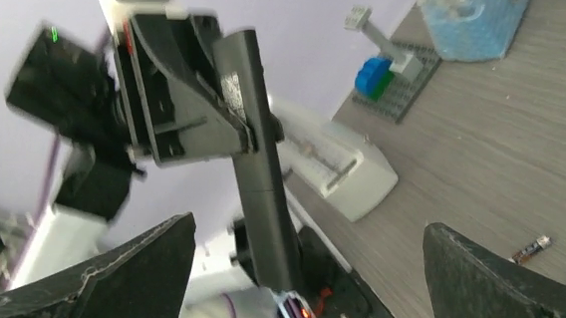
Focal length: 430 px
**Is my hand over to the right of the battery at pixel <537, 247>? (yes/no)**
No.

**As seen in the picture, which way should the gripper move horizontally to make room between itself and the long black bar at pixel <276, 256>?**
right

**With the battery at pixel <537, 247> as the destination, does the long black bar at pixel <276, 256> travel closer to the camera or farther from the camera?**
farther

